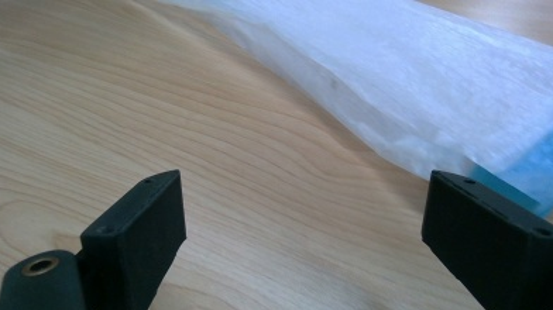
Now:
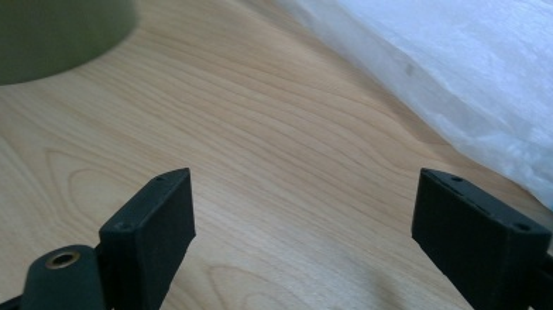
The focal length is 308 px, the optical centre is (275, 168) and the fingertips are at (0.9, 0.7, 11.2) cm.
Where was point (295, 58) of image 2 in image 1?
[233, 78]
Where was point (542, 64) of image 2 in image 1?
[450, 75]
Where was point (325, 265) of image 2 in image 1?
[259, 273]
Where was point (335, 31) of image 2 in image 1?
[269, 52]
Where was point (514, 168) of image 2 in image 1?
[422, 167]
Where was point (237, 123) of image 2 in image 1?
[176, 144]
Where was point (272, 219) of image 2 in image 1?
[209, 233]
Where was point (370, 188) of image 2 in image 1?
[302, 196]
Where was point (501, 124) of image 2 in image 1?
[413, 129]
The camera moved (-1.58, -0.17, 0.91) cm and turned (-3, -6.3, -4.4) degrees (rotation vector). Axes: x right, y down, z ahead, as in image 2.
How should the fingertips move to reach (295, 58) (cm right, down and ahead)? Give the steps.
Match in image 1: (233, 78)
Lens distortion: small
Corrected for the turn = (233, 78) rotated by (3, 6.3, 4.4) degrees = (274, 59)
Shift in x = 274 - 295 = -21 px
Pixels from centre = 274 - 275 = -1 px
Depth = (focal length × move right - pixels from centre × move ahead) / shift = (308 × (-1.58) - (-1) × 0.91) / (-21) = (-486.64 - (-0.91)) / (-21) = -485.73 / (-21) = 23.1 cm
Right of the camera = (x - centre x) × depth / focal length = (295 - 275) × 23.1 / 308 = 1.5 cm
Down from the camera = (y - centre y) × depth / focal length = (58 - 168) × 23.1 / 308 = -8.2 cm
Offset = (right, down, depth) - fingertips = (1.5, -8.2, 23.1) - (0.9, 0.7, 11.2) = (0.6, -8.9, 11.9) cm
Between the fingers? no
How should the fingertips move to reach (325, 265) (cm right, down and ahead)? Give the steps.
Match in image 1: (259, 273)
Lens distortion: small
Corrected for the turn = (259, 273) rotated by (3, 6.3, 4.4) degrees = (286, 255)
Shift in x = 286 - 325 = -39 px
Pixels from centre = 286 - 275 = 11 px
Depth = (focal length × move right - pixels from centre × move ahead) / shift = (308 × (-1.58) - 11 × 0.91) / (-39) = (-486.64 - 10.01) / (-39) = -496.65 / (-39) = 12.7 cm
Right of the camera = (x - centre x) × depth / focal length = (325 - 275) × 12.7 / 308 = 2.1 cm
Down from the camera = (y - centre y) × depth / focal length = (265 - 168) × 12.7 / 308 = 4.0 cm
Offset = (right, down, depth) - fingertips = (2.1, 4.0, 12.7) - (0.9, 0.7, 11.2) = (1.2, 3.3, 1.5) cm
Between the fingers? no
